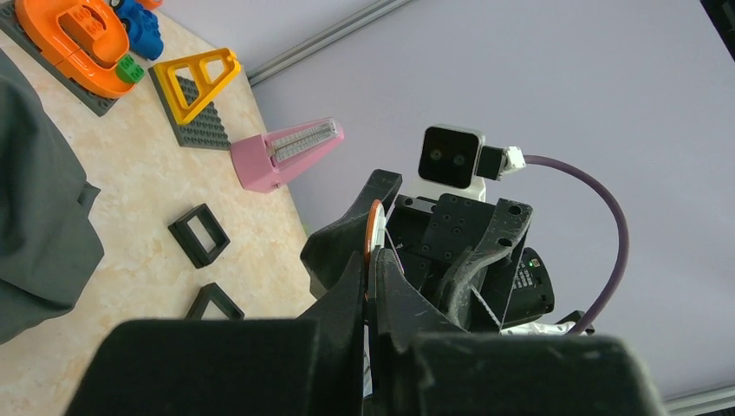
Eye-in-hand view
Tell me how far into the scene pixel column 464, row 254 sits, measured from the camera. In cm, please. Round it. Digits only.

19

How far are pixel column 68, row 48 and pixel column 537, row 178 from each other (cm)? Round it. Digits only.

82

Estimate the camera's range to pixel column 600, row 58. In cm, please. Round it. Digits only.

79

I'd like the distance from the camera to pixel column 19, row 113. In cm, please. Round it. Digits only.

28

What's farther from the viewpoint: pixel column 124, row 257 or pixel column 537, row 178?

pixel column 537, row 178

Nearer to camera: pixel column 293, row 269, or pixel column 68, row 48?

pixel column 68, row 48

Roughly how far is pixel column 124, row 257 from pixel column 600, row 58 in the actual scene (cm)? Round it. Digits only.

93

